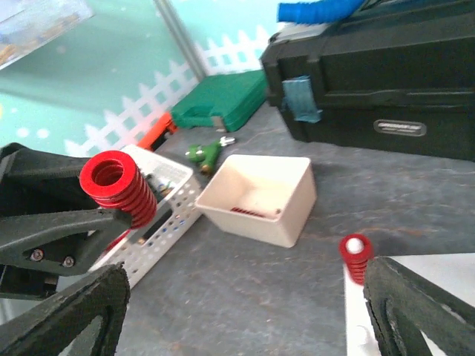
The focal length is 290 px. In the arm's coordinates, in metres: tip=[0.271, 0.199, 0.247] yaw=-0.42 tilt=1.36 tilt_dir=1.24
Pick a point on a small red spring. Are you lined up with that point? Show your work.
Small red spring: at (355, 256)
Where the gripper would land, going straight down: below the picture
Gap right in the picture ≈ 0.044 m
Gap up in the picture ≈ 0.106 m
Picture right, in the arm's axes = (cos(yaw), sin(yaw)) = (cos(-0.42), sin(-0.42)) = (0.913, -0.408)
Picture up, in the arm's axes = (-sin(yaw), cos(yaw)) = (0.408, 0.913)
Move = gap right * picture right + gap up * picture up = 0.044 * (0.913, -0.408) + 0.106 * (0.408, 0.913) = (0.083, 0.079) m
Target = tip + move = (0.271, 0.199) + (0.083, 0.079) = (0.354, 0.278) m
Distance to move = sqrt(0.083^2 + 0.079^2) = 0.115 m
Lined up (within 0.02 m)? 0.115 >= 0.02, so no
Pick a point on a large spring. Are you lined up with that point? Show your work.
Large spring: at (115, 185)
Where the gripper would land, going straight down: below the picture
Gap right in the picture ≈ -0.064 m
Gap up in the picture ≈ 0.059 m
Picture right, in the arm's axes = (cos(yaw), sin(yaw)) = (cos(-0.42), sin(-0.42)) = (0.913, -0.408)
Picture up, in the arm's axes = (-sin(yaw), cos(yaw)) = (0.408, 0.913)
Move = gap right * picture right + gap up * picture up = -0.064 * (0.913, -0.408) + 0.059 * (0.408, 0.913) = (-0.034, 0.080) m
Target = tip + move = (0.271, 0.199) + (-0.034, 0.080) = (0.237, 0.279) m
Distance to move = sqrt((-0.034)^2 + 0.080^2) = 0.087 m
Lined up (within 0.02 m)? 0.087 >= 0.02, so no
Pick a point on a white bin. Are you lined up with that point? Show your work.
White bin: at (260, 196)
Where the gripper would land, going straight down: below the picture
Gap right in the picture ≈ -0.064 m
Gap up in the picture ≈ 0.287 m
Picture right, in the arm's axes = (cos(yaw), sin(yaw)) = (cos(-0.42), sin(-0.42)) = (0.913, -0.408)
Picture up, in the arm's axes = (-sin(yaw), cos(yaw)) = (0.408, 0.913)
Move = gap right * picture right + gap up * picture up = -0.064 * (0.913, -0.408) + 0.287 * (0.408, 0.913) = (0.059, 0.288) m
Target = tip + move = (0.271, 0.199) + (0.059, 0.288) = (0.330, 0.487) m
Distance to move = sqrt(0.059^2 + 0.288^2) = 0.294 m
Lined up (within 0.02 m)? 0.294 >= 0.02, so no
